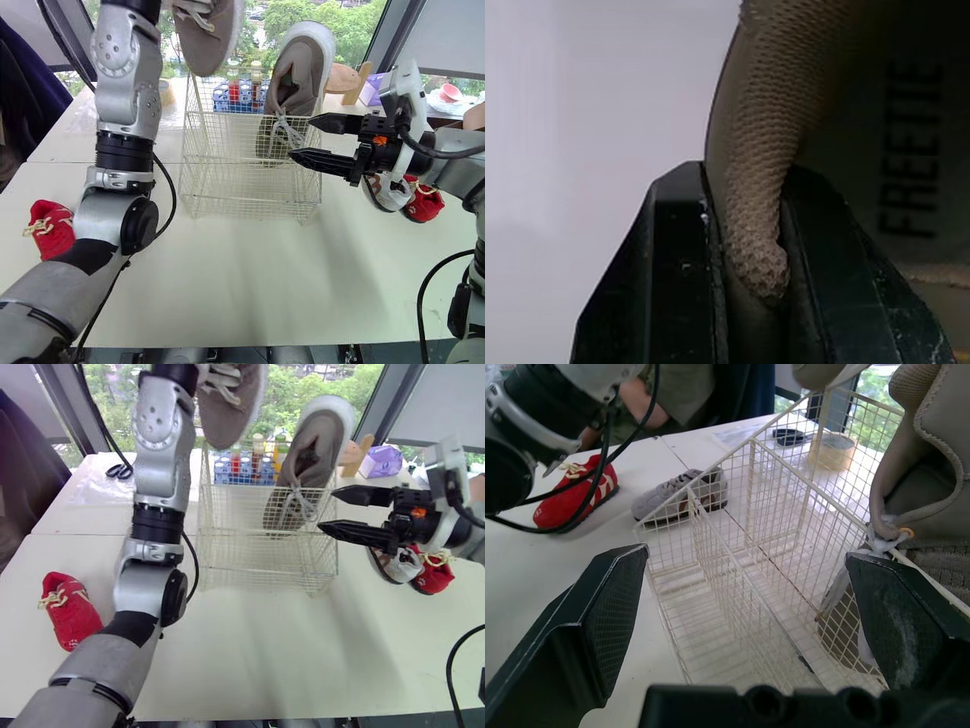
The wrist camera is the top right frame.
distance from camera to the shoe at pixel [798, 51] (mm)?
Roughly 73 mm from the viewpoint.
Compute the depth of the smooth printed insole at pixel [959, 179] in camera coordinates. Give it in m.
The depth is 0.108 m.
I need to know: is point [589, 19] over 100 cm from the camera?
nope
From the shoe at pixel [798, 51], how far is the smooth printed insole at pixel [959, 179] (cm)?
The distance is about 4.9 cm.
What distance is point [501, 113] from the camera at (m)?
Its depth is about 0.716 m.
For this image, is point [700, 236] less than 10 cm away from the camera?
yep
